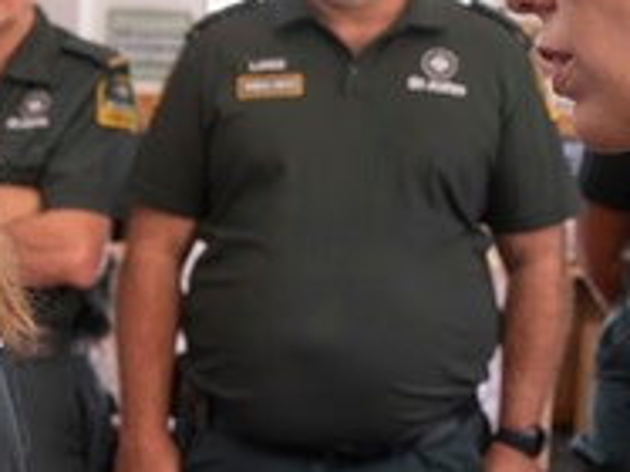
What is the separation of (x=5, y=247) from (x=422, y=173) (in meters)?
0.91

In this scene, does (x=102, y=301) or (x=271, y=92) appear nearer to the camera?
(x=271, y=92)

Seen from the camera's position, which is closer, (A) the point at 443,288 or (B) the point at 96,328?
(A) the point at 443,288

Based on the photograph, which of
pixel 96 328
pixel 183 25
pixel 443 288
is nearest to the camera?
pixel 443 288

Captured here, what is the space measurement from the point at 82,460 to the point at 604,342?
96 cm

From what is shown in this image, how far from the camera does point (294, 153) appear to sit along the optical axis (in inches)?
84.1

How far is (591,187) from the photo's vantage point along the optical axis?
2.39 meters

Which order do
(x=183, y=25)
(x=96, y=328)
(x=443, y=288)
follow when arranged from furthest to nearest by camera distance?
(x=183, y=25), (x=96, y=328), (x=443, y=288)

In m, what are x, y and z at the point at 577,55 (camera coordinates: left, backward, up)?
(-0.16, -0.81, 0.11)

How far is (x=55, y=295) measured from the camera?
239 centimetres

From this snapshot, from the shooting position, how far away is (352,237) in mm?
2115

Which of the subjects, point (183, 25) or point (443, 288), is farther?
point (183, 25)

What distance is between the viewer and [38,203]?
7.68ft

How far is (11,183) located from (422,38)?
2.56 feet

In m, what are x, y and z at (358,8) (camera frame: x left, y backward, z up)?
(-0.07, -2.19, 0.39)

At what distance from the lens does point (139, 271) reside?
2.26 meters

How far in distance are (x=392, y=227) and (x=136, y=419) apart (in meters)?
0.55

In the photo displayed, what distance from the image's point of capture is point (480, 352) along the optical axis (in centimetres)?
217

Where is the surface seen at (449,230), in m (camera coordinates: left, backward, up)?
(-0.22, -2.16, 0.01)

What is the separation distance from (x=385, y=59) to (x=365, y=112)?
0.35 ft

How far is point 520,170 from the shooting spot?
2.20 meters

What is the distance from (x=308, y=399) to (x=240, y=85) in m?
0.53

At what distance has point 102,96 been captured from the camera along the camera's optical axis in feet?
7.96
